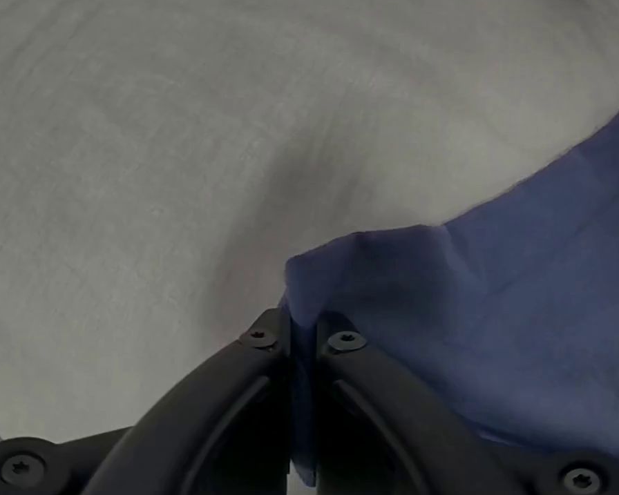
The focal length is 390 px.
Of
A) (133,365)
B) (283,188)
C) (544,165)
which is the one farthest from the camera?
(544,165)

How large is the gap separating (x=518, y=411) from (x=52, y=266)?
0.206 m

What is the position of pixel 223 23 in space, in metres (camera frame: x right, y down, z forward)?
(-0.049, -0.122, 0.189)

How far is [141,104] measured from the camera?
17.0 cm

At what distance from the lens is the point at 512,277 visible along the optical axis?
0.167m

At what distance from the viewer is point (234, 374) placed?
80 millimetres

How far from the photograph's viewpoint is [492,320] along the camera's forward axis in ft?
0.531

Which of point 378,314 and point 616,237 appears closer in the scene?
point 378,314

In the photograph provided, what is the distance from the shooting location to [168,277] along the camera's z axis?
0.152m

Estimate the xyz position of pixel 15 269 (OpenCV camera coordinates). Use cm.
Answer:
(-12.6, 1.8, 14.3)

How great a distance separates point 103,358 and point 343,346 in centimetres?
10.2

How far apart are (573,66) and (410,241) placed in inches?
7.77

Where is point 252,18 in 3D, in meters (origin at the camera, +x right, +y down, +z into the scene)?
(-0.033, -0.127, 0.192)

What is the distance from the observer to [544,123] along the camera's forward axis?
7.78 inches

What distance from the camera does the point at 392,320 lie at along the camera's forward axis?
0.489ft

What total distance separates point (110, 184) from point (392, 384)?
14.2cm

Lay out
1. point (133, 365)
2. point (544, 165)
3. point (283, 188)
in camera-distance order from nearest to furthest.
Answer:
point (133, 365) → point (283, 188) → point (544, 165)

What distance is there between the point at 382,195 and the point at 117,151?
0.122 metres

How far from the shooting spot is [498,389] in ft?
0.506

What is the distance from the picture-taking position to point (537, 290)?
16.8 cm

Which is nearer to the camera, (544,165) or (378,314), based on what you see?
(378,314)

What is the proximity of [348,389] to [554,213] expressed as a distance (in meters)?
0.161

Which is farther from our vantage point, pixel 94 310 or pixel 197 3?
pixel 197 3
